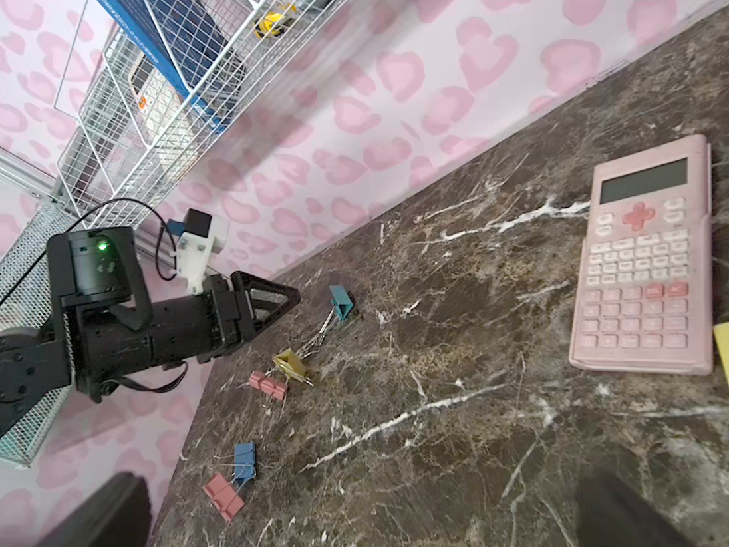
Need depth of the pink calculator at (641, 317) from the camera. -> About 11.4 in from the camera.
Tell me the sideways distance I'd have to cover to line up with the pink calculator. -> 7.2 in to the right to line up with the pink calculator.
